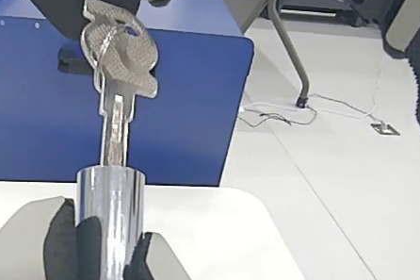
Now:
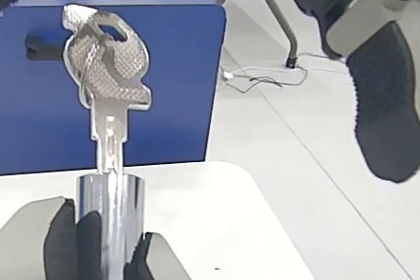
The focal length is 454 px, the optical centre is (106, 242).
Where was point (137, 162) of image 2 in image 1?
[152, 182]
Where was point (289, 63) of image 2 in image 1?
[300, 103]
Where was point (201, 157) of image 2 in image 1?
[215, 183]
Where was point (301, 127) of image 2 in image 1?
[308, 165]
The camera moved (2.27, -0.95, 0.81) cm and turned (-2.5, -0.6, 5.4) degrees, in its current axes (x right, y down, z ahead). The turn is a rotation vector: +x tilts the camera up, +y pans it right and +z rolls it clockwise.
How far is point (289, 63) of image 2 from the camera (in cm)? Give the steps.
Match in image 1: (300, 103)
Lens distortion: small
With the camera's turn undone = (300, 103) rotated by (2.5, 0.6, -5.4) degrees = (293, 62)
Disparity in x = 293 − 289 = 4 px, too small to triangulate
Estimated depth ≈ 244.7 cm
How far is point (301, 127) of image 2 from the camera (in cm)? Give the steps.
Match in image 1: (308, 165)
Lens distortion: small
With the camera's turn undone = (308, 165) rotated by (2.5, 0.6, -5.4) degrees = (306, 125)
Disparity in x = 306 − 301 = 5 px, too small to triangulate
Estimated depth ≈ 200.5 cm
